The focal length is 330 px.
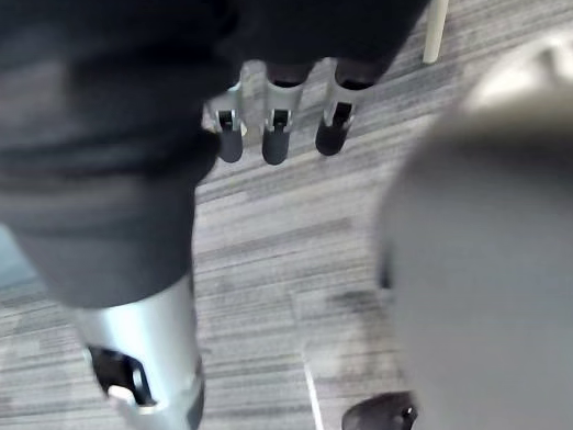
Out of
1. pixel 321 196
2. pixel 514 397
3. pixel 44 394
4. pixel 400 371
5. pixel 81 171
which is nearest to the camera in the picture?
pixel 81 171

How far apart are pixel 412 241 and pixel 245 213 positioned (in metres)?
0.57

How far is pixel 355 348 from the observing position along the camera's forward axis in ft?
1.86

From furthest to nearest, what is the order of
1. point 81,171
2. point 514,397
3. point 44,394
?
point 44,394
point 514,397
point 81,171

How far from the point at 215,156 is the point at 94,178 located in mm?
22

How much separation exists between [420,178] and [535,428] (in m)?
0.10

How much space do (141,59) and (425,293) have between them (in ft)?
0.34

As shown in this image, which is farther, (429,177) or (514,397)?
(514,397)

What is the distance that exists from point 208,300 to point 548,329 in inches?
24.74

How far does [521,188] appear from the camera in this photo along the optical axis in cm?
8.8

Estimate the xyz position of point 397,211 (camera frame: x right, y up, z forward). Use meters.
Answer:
(0.039, 0.001, 0.119)

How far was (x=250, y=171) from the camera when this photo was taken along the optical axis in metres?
0.68

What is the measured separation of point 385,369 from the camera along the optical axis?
54.8 cm

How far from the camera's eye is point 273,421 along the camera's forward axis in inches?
22.98

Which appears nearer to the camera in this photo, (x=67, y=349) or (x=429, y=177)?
(x=429, y=177)

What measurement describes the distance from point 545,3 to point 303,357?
0.73 metres

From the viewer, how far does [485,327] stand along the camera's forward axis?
0.319ft

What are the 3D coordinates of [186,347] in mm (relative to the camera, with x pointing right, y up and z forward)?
(-20, -27, 66)

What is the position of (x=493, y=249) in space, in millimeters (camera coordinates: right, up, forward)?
(55, -9, 93)

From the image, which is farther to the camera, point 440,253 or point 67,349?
point 67,349

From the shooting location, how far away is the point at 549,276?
0.09m

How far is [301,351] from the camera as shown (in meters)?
0.59

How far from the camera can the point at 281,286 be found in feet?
2.03
